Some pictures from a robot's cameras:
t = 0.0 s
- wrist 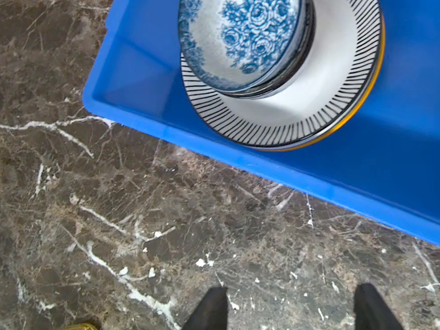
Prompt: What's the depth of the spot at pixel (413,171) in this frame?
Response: The camera is 248mm from the spot at pixel (413,171).

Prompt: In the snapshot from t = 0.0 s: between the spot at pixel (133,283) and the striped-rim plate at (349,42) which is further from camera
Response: The spot at pixel (133,283) is deeper.

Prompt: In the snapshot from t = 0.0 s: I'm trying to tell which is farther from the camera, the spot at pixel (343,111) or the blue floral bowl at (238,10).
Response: The blue floral bowl at (238,10), by depth.

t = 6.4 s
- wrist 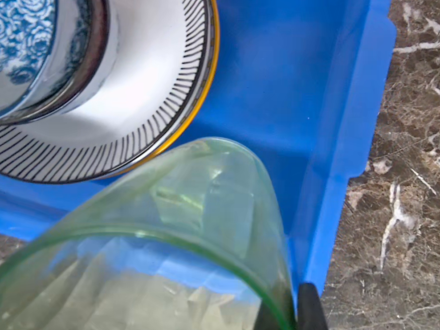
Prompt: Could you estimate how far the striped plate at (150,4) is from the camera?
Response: Close to 241mm.

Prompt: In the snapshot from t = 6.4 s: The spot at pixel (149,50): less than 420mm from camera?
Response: yep

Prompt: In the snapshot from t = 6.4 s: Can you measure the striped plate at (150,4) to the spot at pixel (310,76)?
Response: Approximately 139mm.

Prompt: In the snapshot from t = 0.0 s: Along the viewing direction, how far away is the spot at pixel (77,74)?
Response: Looks like 483mm.

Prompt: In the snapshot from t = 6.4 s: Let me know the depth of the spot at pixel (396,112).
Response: Roughly 237mm.

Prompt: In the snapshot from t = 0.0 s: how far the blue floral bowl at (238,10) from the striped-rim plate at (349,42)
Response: Just about 109mm.

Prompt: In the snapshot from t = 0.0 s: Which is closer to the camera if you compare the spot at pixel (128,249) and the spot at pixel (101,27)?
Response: The spot at pixel (128,249) is closer to the camera.

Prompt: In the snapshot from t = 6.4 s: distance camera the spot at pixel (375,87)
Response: It's roughly 152mm from the lens.

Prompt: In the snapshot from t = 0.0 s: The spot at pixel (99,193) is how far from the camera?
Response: About 435mm from the camera.

